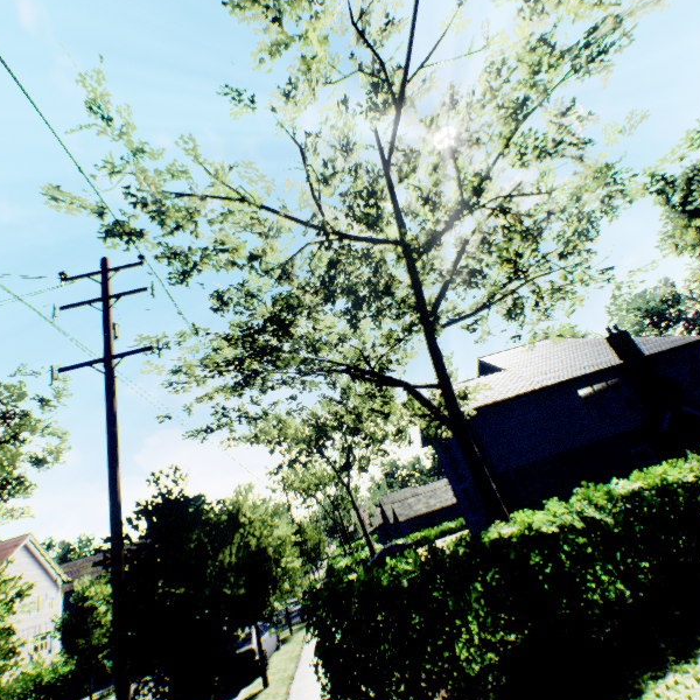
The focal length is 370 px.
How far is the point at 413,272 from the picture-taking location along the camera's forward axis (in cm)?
1005

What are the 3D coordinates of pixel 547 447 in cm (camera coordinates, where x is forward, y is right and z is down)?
(1948, 1024, 510)

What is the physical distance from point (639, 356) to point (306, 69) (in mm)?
22965

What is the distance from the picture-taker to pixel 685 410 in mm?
19877

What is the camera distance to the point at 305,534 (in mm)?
38078

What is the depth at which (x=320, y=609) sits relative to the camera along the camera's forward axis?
7.95 m

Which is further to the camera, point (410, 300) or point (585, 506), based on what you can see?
point (410, 300)

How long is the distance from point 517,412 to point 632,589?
12.3 meters

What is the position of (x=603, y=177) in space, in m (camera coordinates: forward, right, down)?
(7.35, 4.86, -3.28)

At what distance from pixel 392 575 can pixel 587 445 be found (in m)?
16.2

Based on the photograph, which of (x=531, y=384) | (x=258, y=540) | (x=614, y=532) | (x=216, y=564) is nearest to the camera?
(x=216, y=564)

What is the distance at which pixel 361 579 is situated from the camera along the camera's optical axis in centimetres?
833

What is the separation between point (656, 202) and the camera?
180 feet

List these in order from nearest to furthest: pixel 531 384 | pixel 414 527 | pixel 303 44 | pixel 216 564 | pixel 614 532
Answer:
pixel 303 44, pixel 216 564, pixel 614 532, pixel 531 384, pixel 414 527

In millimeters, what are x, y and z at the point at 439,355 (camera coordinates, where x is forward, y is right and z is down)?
(11179, 2649, 181)

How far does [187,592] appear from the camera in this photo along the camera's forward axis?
8.53 meters

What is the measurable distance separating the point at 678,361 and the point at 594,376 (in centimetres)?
759

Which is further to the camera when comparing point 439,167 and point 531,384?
point 531,384

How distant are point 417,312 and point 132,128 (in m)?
8.55

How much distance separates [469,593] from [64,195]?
488 inches

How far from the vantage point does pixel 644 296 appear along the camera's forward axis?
74.9 meters

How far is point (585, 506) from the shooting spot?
9.17 metres

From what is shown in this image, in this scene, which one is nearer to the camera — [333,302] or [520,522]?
[520,522]
